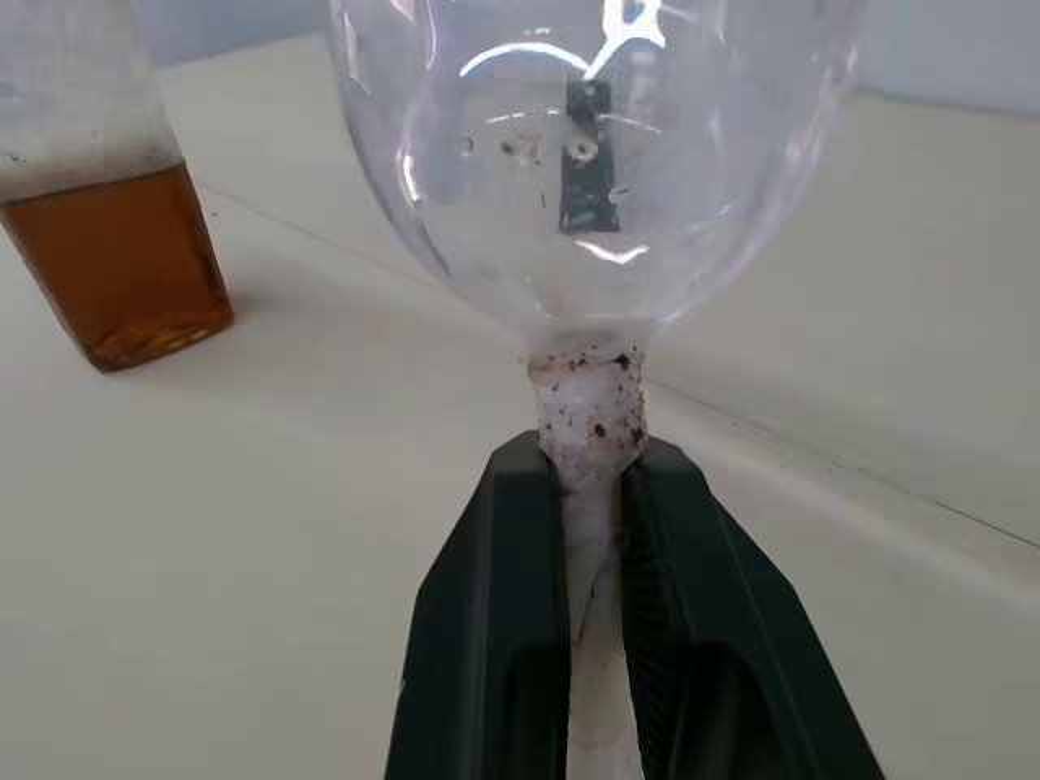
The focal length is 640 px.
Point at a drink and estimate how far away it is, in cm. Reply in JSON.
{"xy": [117, 252], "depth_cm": 20.8}
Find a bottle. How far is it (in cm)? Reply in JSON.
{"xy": [103, 220], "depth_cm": 20.2}
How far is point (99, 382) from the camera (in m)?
0.21
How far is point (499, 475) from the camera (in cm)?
7.7
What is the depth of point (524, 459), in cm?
8.1
